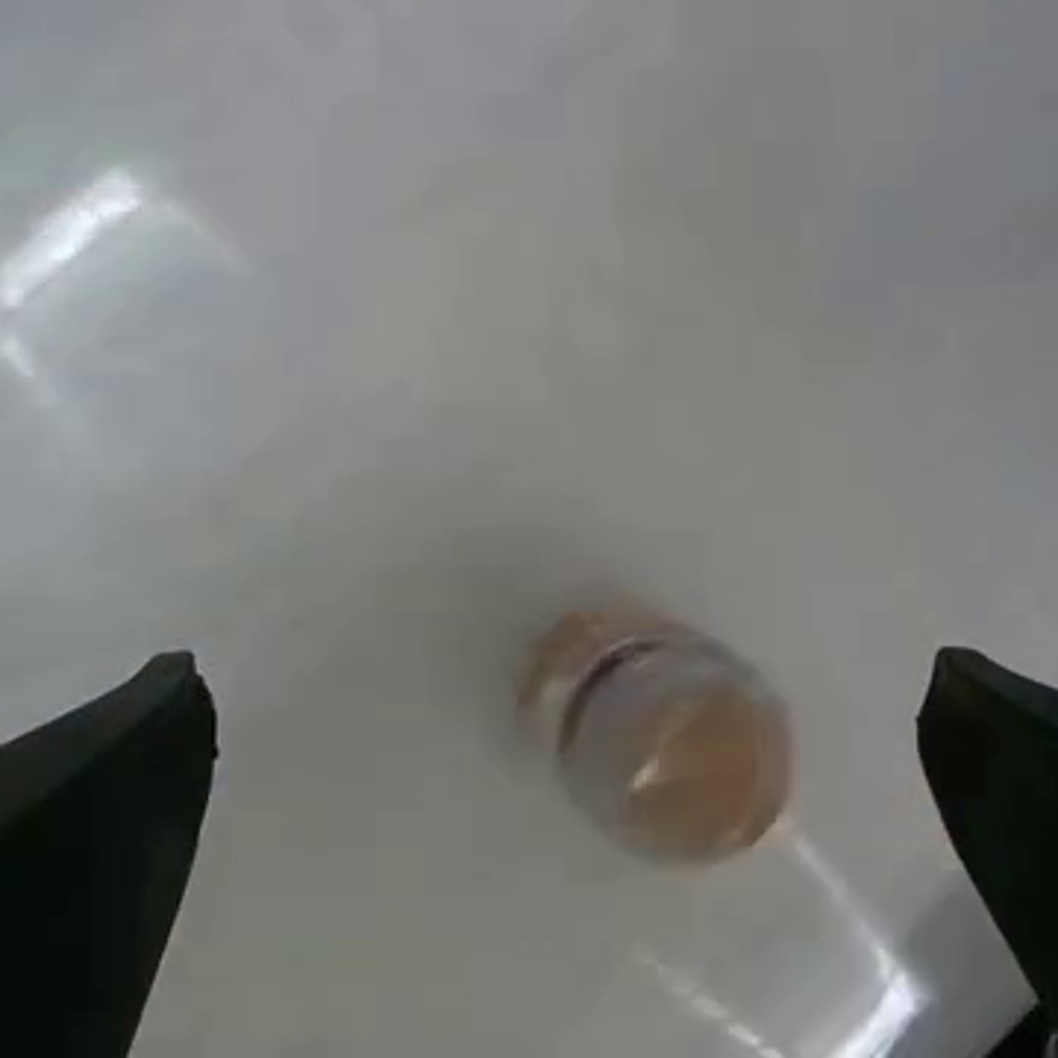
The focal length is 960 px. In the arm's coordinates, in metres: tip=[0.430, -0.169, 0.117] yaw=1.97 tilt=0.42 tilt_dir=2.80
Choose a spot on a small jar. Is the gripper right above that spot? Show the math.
Small jar: pixel (689, 736)
Going straight down, the gripper lands at: (395, 610)
Error right in the picture ≈ 0.042 m
Error up in the picture ≈ -0.019 m
Picture right, in the arm's axes = (cos(yaw), sin(yaw)) = (cos(1.97), sin(1.97)) = (-0.389, 0.921)
Picture up, in the arm's axes = (-sin(yaw), cos(yaw)) = (-0.921, -0.389)
Move = error right × picture right + error up × picture up = 0.042 × (-0.389, 0.921) + (-0.019) × (-0.921, -0.389) = (0.001, 0.046) m
Goal = tip + move = (0.430, -0.169) + (0.001, 0.046) = (0.431, -0.123) m
Length of the move = √(0.001² + 0.046²) = 0.046 m
Lined up (within 0.02 m)? 0.046 ≥ 0.02, so no
